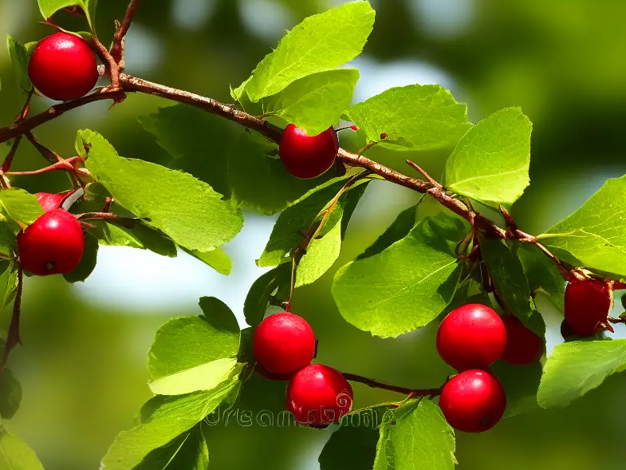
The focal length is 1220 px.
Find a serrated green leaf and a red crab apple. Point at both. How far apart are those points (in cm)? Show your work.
Serrated green leaf: pixel (163, 195), depth ~ 21.3 cm
Red crab apple: pixel (470, 337), depth ~ 20.8 cm
Difference in the image plane ~ 5.8 cm
Depth difference = 21.3 - 20.8 = 0.5 cm
Distance = sqrt(difference in the image plane**2 + depth difference**2) = sqrt(5.8**2 + 0.5**2) = 5.8 cm
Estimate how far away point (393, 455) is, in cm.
20.5
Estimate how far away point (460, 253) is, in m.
0.21
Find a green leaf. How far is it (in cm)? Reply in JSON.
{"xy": [148, 467], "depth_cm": 21.8}
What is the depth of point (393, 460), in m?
0.20
